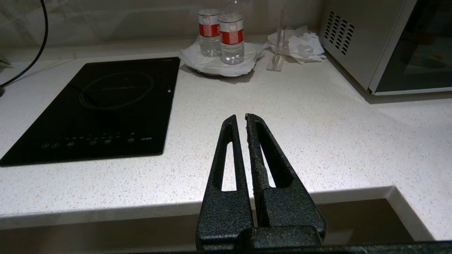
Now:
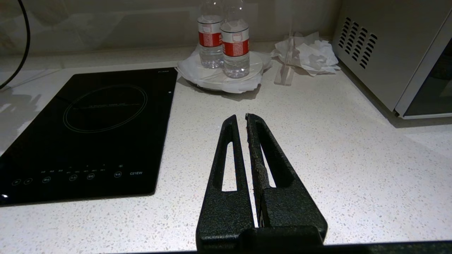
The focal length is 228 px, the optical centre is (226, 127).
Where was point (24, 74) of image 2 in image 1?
[40, 64]
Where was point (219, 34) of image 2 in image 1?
[217, 25]
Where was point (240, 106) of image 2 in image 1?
[236, 88]
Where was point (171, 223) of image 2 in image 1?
[177, 174]
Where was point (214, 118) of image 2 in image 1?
[212, 97]
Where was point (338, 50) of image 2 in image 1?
[324, 41]
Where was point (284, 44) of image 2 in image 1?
[275, 36]
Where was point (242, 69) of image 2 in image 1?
[237, 55]
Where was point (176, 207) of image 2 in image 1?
[181, 163]
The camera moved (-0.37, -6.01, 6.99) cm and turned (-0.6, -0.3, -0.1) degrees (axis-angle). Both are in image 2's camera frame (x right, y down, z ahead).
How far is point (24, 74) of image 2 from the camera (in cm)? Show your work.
Match in image 1: (40, 64)
Lens distortion: small
Corrected for the turn = (40, 64) rotated by (0.6, 0.3, 0.1) degrees = (42, 61)
Disparity in x = 42 - 24 = 18 px
Pixels from centre = 42 - 226 = -184 px
Depth = (focal length · move right - pixels from centre · move ahead) / disparity = (228 · (-0.37) - (-184) · 6.99) / 18 = (-84.36 - (-1286.16)) / 18 = 1201.8 / 18 = 66.8 cm
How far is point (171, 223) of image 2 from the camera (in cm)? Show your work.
Match in image 1: (177, 174)
Lens distortion: small
Corrected for the turn = (177, 174) rotated by (0.6, 0.3, 0.1) degrees = (178, 171)
Disparity in y = 171 - 223 = -52 px
Pixels from centre = 171 - 127 = 44 px
Depth = (focal length · move down - pixels from centre · move ahead) / disparity = (228 · (-6.01) - 44 · 6.99) / (-52) = (-1370.28 - 307.56) / (-52) = -1677.84 / (-52) = 32.3 cm
